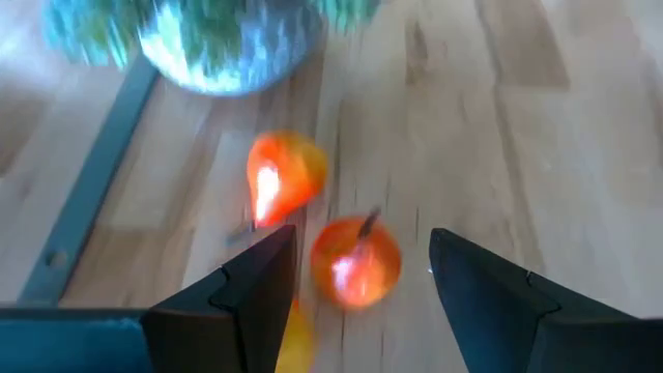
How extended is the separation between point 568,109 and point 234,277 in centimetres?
17.9

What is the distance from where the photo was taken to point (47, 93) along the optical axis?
16.6 cm

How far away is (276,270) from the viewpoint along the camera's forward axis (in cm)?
8.0

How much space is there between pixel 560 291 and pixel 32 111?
0.221m

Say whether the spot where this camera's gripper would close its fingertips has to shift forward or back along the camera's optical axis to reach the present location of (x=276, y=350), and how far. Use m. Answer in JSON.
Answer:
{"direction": "back", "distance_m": 0.026}

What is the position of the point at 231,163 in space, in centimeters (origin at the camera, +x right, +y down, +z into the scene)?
(-4.6, -1.2, 15.0)

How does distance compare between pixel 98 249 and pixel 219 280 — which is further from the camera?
pixel 98 249

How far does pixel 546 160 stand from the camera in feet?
0.502

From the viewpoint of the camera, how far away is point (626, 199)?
0.145 metres

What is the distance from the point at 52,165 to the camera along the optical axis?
14.8 centimetres

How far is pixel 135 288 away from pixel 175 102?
0.294 ft

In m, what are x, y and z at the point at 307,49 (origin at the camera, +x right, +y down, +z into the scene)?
(-0.012, -0.064, 0.153)

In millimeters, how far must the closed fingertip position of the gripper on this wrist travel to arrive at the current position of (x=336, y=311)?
30

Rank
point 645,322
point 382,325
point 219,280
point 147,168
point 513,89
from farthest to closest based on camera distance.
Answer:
point 513,89, point 147,168, point 382,325, point 219,280, point 645,322

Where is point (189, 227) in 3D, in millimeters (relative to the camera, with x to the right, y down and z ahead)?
(-59, 16, 136)

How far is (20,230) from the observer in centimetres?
13.4

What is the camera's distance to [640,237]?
137 mm

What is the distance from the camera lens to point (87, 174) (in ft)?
0.476

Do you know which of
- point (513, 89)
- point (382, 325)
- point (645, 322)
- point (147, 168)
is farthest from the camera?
point (513, 89)

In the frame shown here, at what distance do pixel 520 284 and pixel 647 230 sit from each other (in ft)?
0.383

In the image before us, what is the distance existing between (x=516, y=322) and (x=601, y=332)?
0.019m

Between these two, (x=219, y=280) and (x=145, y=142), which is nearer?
(x=219, y=280)

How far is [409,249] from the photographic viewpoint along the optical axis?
0.133 m

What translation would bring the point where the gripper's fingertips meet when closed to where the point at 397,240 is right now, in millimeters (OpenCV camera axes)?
(15, 2, 25)

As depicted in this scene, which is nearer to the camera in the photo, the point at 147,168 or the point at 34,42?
the point at 147,168

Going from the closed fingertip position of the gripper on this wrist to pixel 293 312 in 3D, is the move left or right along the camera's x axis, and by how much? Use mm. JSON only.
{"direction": "left", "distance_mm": 24}

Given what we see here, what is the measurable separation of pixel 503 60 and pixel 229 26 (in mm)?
151
